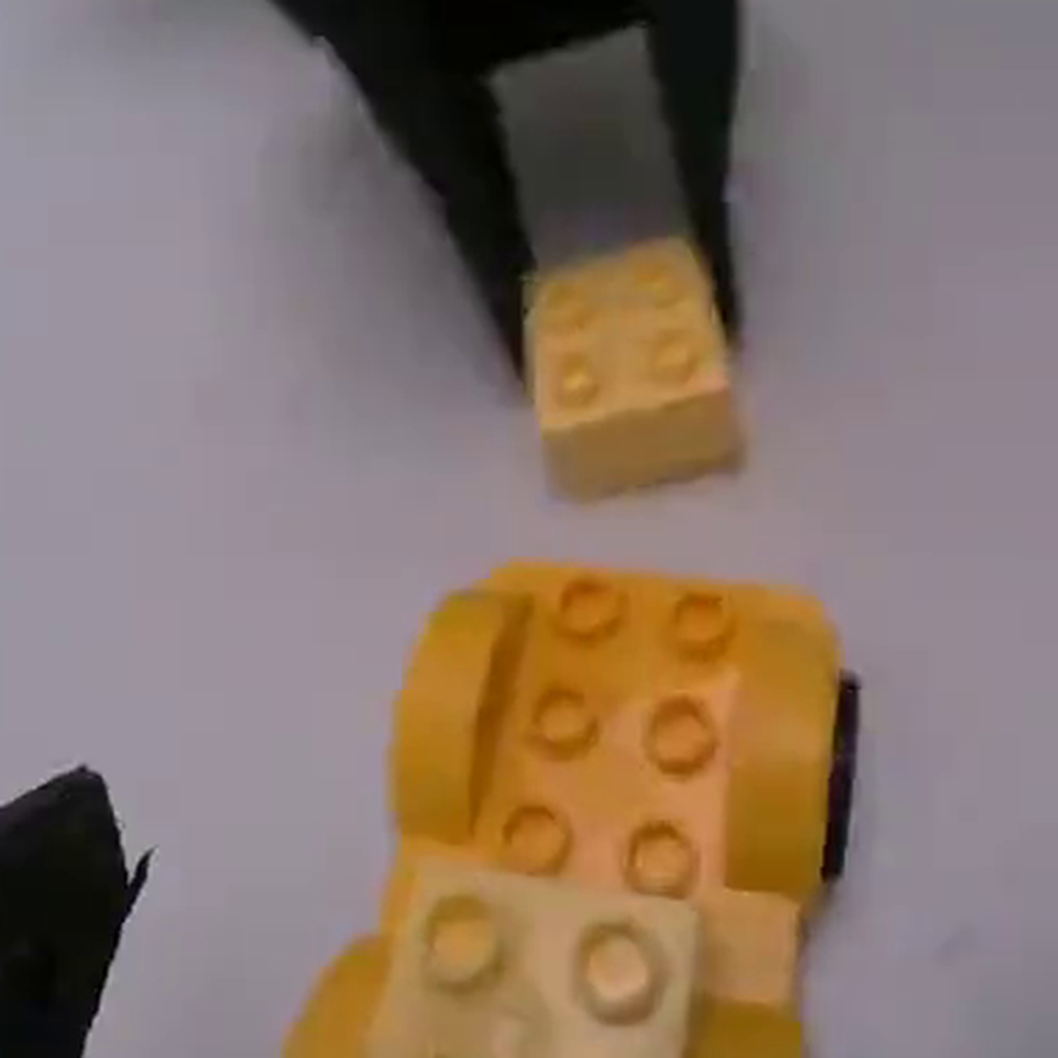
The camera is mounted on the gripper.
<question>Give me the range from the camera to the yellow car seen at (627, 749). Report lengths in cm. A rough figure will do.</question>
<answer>Roughly 14 cm</answer>
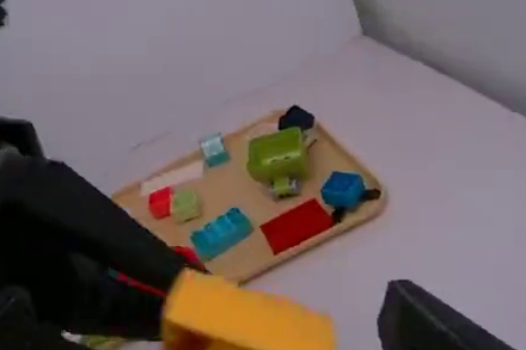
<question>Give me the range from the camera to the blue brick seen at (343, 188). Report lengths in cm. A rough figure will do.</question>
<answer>Roughly 46 cm</answer>
